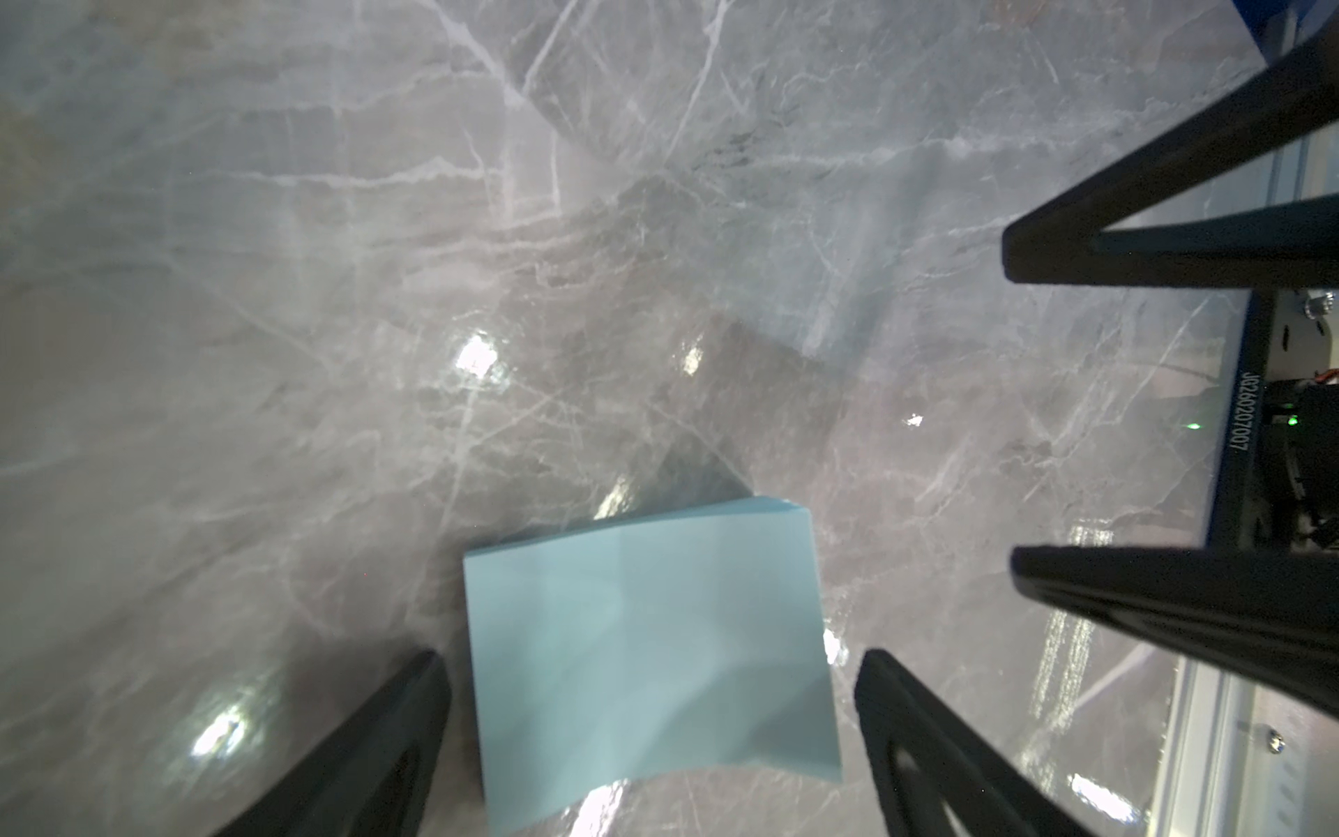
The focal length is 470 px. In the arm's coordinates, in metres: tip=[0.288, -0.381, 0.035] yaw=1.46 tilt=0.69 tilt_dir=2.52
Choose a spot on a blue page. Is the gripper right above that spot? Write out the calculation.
Blue page: pixel (639, 614)
Spot straight below the gripper: (640, 659)
Offset right in the picture ≈ 0.000 m
Offset up in the picture ≈ 0.009 m
Picture right, in the arm's axes = (cos(yaw), sin(yaw)) = (cos(1.46), sin(1.46)) = (0.111, 0.994)
Picture up, in the arm's axes = (-sin(yaw), cos(yaw)) = (-0.994, 0.111)
Move = offset right · picture right + offset up · picture up = 0.000 · (0.111, 0.994) + 0.009 · (-0.994, 0.111) = (-0.009, 0.001) m
Target = tip + move = (0.288, -0.381) + (-0.009, 0.001) = (0.279, -0.380) m
Length of the move = √((-0.009)² + 0.001²) = 0.009 m
Lined up (within 0.02 m)? 0.009 < 0.02, so yes
